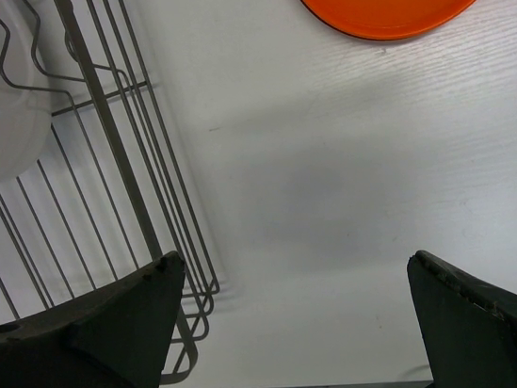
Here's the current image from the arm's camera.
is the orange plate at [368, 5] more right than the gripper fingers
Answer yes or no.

Yes.

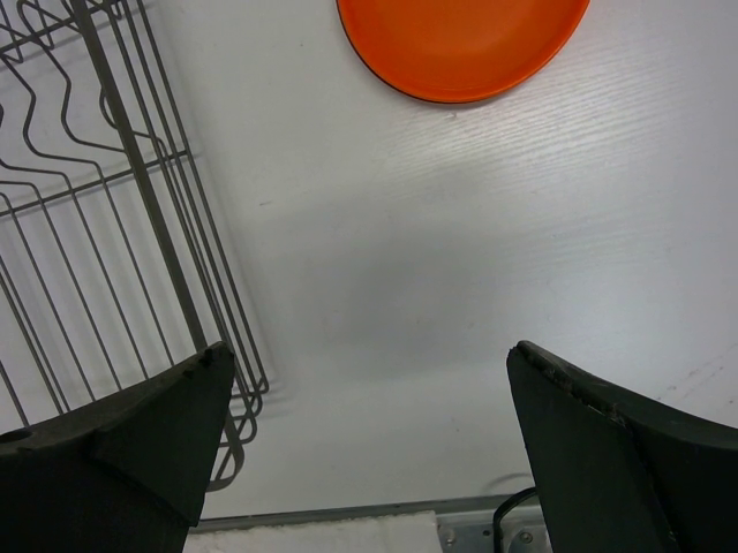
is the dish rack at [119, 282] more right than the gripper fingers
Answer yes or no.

No.

